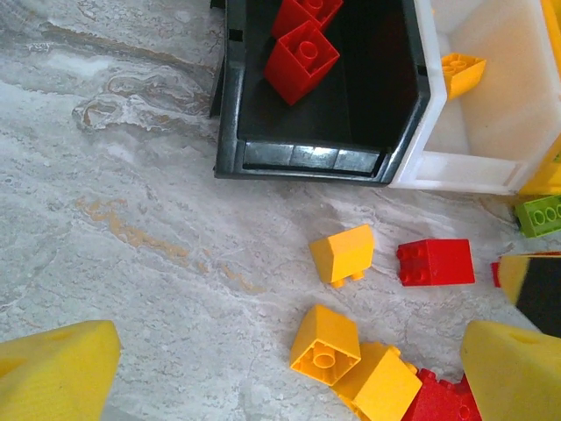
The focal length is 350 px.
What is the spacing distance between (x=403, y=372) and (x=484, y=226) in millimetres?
159

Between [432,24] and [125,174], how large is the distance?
8.46 inches

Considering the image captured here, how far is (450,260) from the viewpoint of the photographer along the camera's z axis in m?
0.24

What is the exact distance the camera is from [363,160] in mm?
224

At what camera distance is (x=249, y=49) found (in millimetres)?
259

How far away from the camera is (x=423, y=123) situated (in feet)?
0.69

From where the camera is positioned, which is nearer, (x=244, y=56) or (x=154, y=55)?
(x=244, y=56)

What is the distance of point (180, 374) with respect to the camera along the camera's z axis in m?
0.20

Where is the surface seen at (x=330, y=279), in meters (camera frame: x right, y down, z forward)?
(0.029, 0.044, 0.224)

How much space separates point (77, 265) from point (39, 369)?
14.6cm

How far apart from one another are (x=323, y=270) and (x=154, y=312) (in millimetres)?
107

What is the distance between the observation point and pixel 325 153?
0.21 metres

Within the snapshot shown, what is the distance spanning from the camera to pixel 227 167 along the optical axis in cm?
19.8

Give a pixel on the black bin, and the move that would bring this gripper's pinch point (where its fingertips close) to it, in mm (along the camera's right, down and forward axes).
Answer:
(307,158), offset (13, -68, 120)

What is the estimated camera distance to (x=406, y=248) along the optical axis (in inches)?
9.88

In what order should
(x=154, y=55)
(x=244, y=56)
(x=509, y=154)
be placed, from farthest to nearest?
1. (x=509, y=154)
2. (x=154, y=55)
3. (x=244, y=56)

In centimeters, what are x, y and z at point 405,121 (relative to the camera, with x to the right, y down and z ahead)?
(7.4, -5.5, 21.1)

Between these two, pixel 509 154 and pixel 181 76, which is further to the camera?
pixel 509 154
